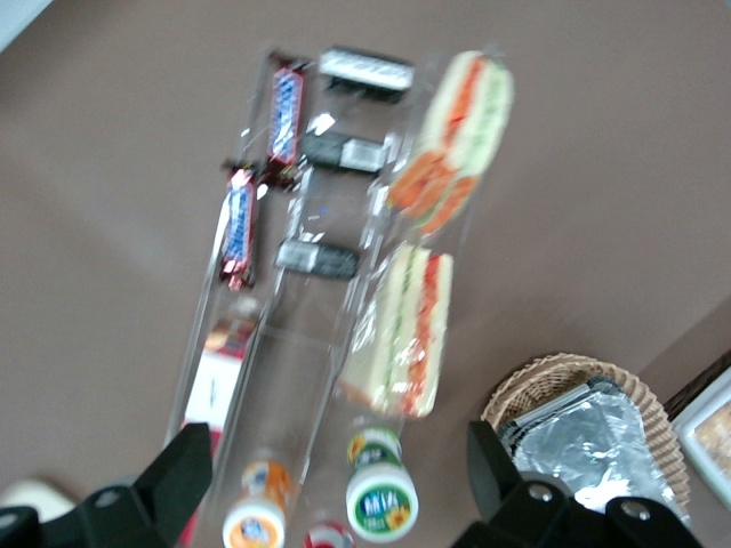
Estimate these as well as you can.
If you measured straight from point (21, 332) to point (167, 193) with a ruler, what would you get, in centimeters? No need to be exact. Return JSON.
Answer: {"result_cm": 24}
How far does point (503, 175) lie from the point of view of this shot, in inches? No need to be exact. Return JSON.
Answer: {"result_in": 21}
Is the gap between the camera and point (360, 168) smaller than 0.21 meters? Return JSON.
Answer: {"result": false}
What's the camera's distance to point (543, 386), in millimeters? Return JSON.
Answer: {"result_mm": 519}
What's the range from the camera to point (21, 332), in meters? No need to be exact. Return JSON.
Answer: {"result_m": 0.52}
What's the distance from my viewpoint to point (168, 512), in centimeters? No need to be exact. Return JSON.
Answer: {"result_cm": 11}
